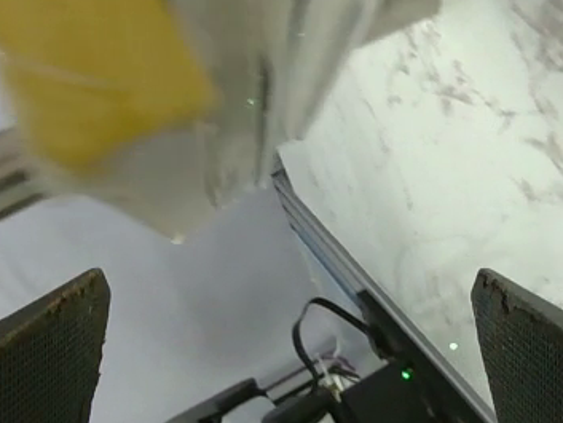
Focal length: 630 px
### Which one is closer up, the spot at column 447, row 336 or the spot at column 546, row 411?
The spot at column 546, row 411.

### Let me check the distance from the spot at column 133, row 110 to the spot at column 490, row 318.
9.1 cm.

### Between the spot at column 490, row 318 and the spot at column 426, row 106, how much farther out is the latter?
12.6 cm.

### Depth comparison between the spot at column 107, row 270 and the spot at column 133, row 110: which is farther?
The spot at column 107, row 270.

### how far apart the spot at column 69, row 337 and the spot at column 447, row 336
31.5 cm.

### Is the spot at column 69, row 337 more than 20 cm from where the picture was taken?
No.

